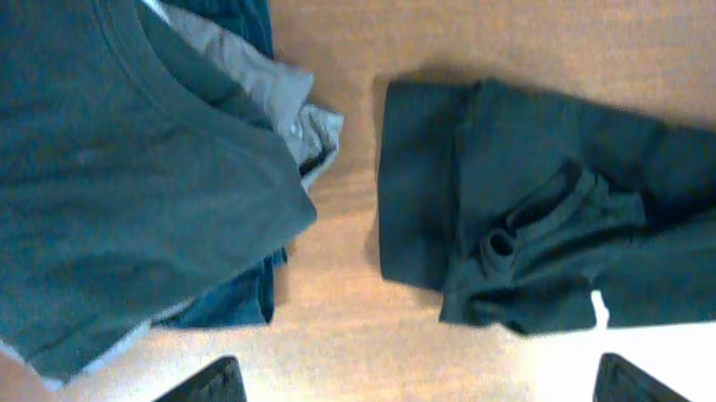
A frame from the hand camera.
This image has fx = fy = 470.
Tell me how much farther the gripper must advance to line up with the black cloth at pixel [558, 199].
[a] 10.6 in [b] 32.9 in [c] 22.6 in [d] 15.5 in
a
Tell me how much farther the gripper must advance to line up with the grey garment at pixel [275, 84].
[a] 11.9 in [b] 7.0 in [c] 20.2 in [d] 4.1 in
a
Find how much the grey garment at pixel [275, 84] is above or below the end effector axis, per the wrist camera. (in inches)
0.1 in up
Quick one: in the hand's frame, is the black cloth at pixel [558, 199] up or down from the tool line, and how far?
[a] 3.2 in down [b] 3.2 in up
a
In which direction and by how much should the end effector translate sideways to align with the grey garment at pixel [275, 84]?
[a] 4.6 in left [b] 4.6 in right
a
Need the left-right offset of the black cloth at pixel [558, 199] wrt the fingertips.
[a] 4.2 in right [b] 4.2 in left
a
